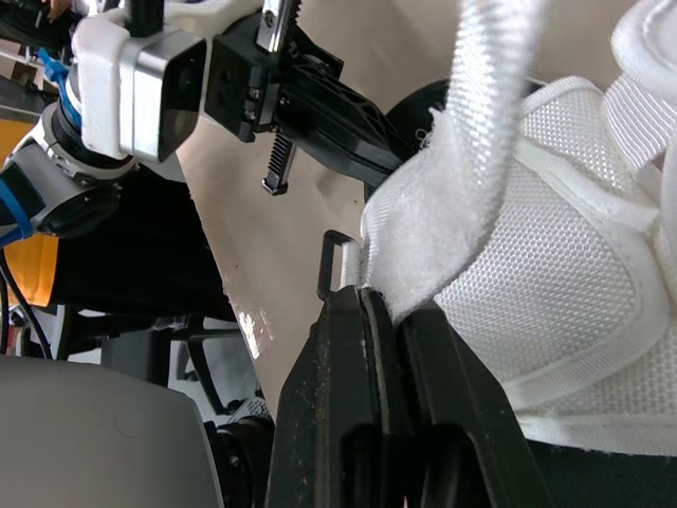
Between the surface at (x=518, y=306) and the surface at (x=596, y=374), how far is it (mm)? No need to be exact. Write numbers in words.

twenty-eight millimetres

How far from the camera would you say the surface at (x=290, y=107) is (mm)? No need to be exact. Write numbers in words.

one hundred eighty-five millimetres

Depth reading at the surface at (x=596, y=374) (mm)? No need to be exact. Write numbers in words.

one hundred fifteen millimetres

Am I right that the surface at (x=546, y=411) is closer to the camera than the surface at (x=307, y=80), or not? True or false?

true

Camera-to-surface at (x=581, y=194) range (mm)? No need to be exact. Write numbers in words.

one hundred twenty-six millimetres

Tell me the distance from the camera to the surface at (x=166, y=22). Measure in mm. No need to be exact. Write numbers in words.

one hundred fifty-eight millimetres

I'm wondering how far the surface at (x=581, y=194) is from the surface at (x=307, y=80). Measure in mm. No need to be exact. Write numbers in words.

one hundred nineteen millimetres

